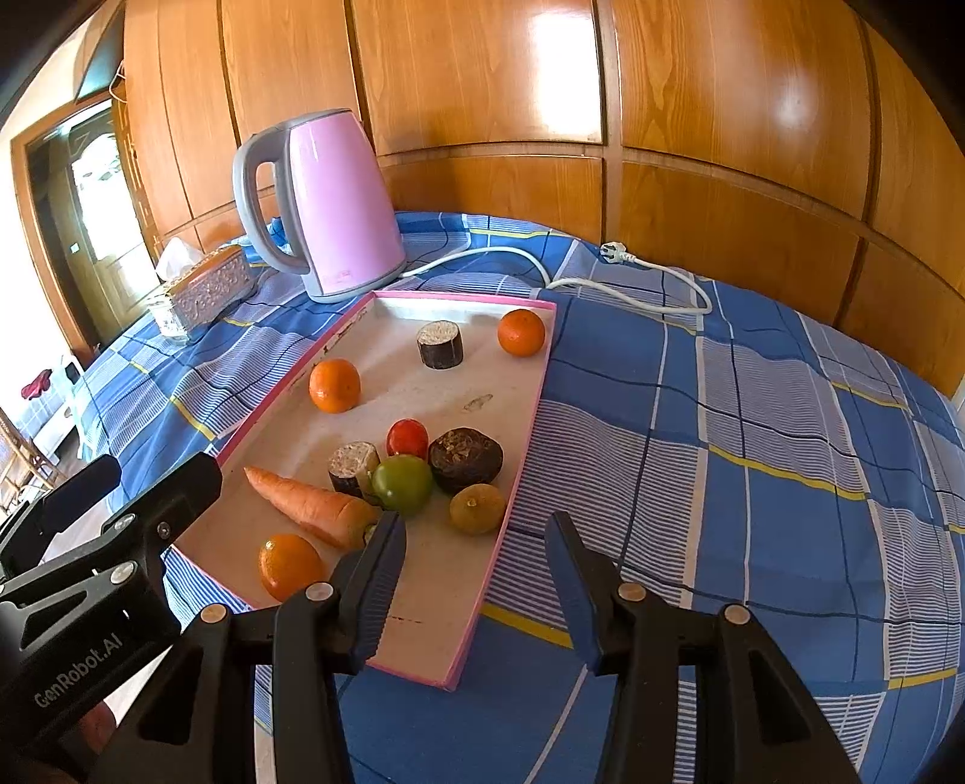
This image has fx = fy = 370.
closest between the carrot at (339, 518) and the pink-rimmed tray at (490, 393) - The carrot
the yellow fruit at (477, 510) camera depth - 0.175m
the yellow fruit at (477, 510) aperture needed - 0.028m
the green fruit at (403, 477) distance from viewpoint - 0.183m
